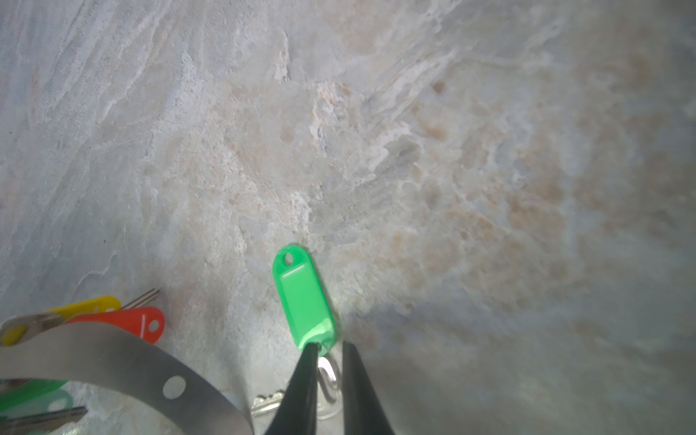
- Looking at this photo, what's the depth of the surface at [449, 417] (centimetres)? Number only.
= 8.9
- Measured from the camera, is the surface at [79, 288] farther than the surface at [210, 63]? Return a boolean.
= True
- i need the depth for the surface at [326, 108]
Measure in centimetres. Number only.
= 11.7
